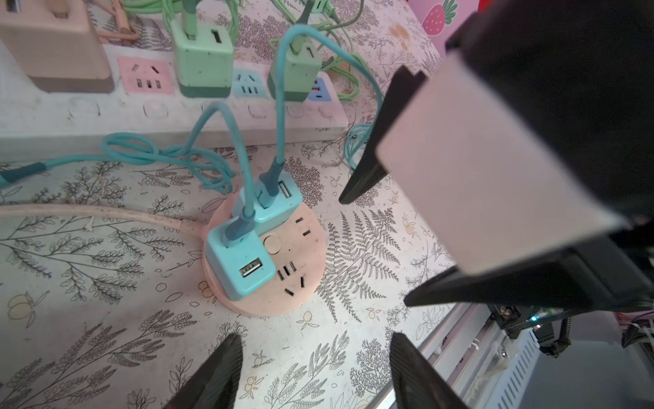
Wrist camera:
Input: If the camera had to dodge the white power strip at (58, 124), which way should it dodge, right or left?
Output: right
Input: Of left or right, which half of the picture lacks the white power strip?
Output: right
